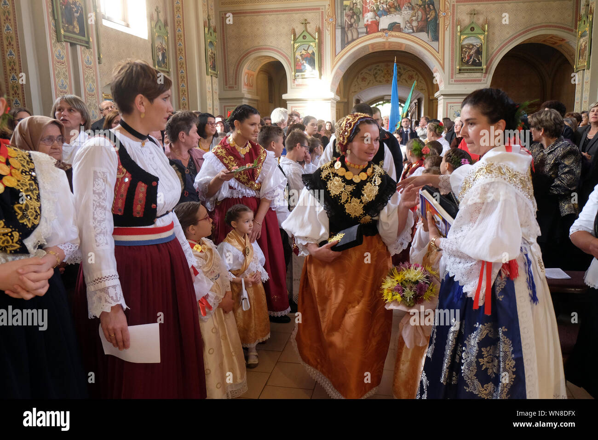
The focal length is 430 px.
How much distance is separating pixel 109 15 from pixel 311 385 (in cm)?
968

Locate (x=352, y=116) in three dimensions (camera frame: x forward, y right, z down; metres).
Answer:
(2.69, 0.33, -0.64)

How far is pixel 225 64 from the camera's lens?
574 inches

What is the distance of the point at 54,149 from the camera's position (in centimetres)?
258

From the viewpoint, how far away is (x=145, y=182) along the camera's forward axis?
1777 millimetres

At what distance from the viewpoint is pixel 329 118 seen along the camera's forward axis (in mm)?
14727

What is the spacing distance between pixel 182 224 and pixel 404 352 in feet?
5.12

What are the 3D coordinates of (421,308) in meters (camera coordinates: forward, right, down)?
(2.44, 0.69, 0.50)

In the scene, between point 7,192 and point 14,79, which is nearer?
point 7,192

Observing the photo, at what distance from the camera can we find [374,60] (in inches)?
754

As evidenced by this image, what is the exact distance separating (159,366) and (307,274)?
1255mm

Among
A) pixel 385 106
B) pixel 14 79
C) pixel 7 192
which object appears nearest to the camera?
pixel 7 192

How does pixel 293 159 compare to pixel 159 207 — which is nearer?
pixel 159 207

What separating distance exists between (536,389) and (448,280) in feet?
1.95

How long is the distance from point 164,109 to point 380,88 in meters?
19.6

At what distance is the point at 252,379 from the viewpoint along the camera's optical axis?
10.3ft

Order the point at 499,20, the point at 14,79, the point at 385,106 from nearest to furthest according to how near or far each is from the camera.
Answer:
the point at 14,79 < the point at 499,20 < the point at 385,106

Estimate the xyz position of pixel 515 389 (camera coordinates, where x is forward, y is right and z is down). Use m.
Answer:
(1.92, 0.96, 0.75)

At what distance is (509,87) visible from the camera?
18391 millimetres

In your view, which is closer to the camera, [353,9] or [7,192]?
[7,192]

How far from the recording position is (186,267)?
2.01 metres

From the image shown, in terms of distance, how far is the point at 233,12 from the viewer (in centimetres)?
1431

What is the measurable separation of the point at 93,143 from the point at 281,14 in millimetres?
14161
